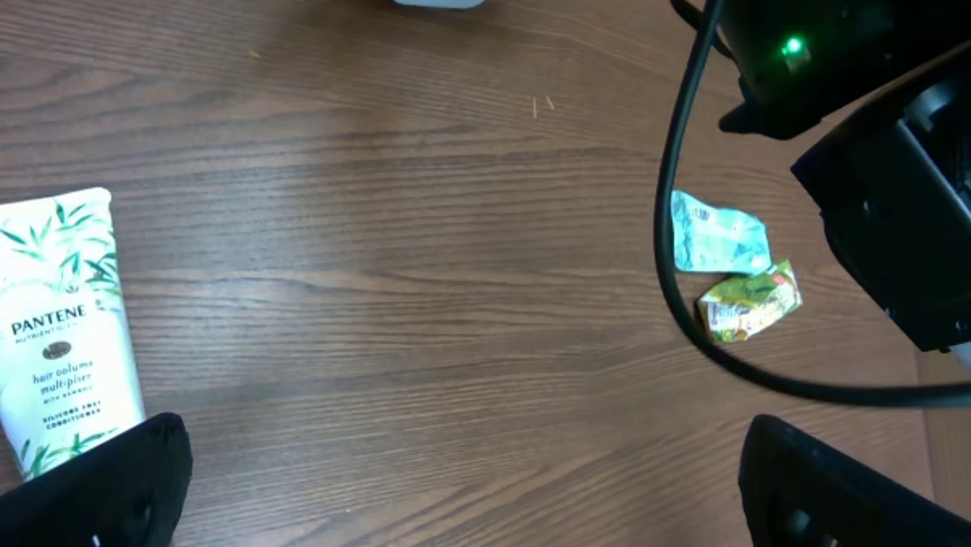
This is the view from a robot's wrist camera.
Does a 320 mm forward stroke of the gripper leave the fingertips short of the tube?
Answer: No
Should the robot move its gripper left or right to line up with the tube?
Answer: Left
